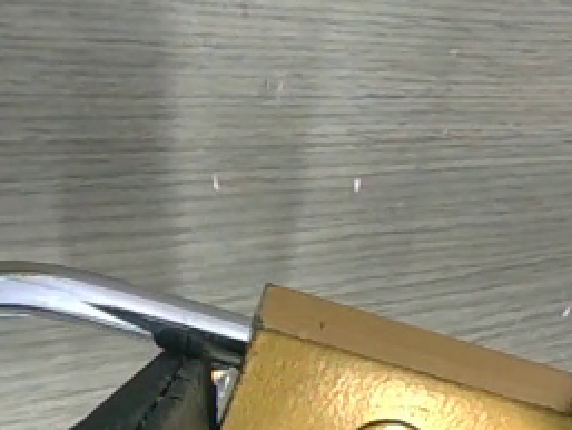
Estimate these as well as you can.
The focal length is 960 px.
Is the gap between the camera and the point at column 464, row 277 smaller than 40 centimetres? yes
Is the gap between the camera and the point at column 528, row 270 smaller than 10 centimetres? no
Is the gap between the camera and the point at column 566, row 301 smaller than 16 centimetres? no
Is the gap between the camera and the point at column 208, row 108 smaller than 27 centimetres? yes
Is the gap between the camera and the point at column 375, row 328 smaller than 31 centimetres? yes
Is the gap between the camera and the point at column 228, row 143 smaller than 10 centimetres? no
